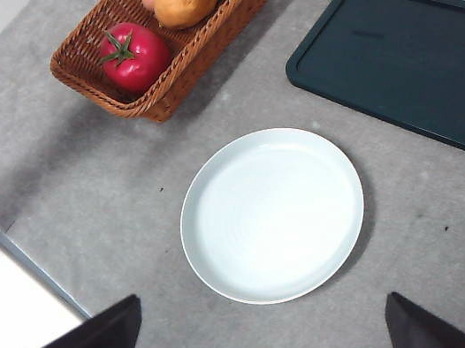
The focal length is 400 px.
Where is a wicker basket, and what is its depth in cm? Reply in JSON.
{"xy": [163, 93], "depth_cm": 44.1}
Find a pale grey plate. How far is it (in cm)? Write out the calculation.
Pixel: (272, 215)
Opposite edges: (180, 216), (363, 216)
Size in the image = 363 - 180 = 183 px
Actual size ≈ 18.7 cm
Depth = focal length × actual size / size in the image = 400 × 18.7 / 183 = 40.9 cm
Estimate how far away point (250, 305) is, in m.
0.379
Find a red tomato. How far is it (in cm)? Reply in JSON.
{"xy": [134, 54], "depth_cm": 45.4}
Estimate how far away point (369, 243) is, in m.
0.368
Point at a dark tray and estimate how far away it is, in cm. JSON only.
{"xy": [420, 74], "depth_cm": 41.5}
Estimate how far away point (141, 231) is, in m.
0.448
